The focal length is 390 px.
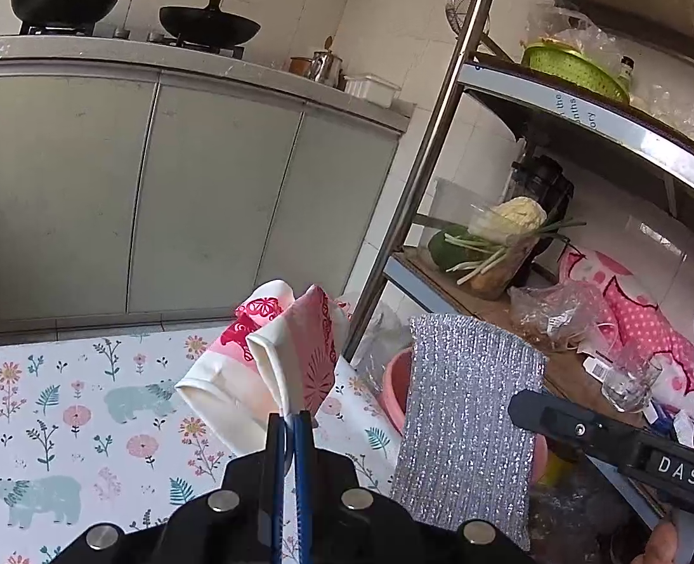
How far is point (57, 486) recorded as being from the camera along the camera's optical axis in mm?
171

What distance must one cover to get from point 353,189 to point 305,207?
175mm

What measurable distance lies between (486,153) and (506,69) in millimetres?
480

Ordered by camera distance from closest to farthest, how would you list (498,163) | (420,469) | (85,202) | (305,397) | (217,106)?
1. (305,397)
2. (420,469)
3. (85,202)
4. (217,106)
5. (498,163)

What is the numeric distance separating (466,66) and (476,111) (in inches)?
18.41

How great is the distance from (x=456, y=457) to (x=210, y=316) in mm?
1084

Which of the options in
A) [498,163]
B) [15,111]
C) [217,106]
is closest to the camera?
[15,111]

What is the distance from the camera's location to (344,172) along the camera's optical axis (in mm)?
1174

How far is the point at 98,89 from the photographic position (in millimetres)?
648

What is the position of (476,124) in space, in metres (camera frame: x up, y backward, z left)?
(0.457, -1.021, -0.382)

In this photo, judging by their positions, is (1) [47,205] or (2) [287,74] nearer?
(1) [47,205]

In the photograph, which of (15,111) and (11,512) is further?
(15,111)

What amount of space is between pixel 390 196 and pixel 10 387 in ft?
3.94

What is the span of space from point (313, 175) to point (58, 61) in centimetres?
75.9

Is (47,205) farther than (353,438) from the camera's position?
Yes

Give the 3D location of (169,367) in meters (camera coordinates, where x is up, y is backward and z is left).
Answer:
(-0.073, -0.307, 0.153)

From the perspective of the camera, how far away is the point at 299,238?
3.969ft

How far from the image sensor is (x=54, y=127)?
0.62 meters

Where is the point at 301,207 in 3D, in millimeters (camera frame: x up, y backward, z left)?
(223, -1148, 131)

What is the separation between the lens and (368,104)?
108.3cm

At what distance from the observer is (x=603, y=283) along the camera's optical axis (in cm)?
69.1

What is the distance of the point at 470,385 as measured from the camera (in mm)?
204

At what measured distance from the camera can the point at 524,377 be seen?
0.619ft
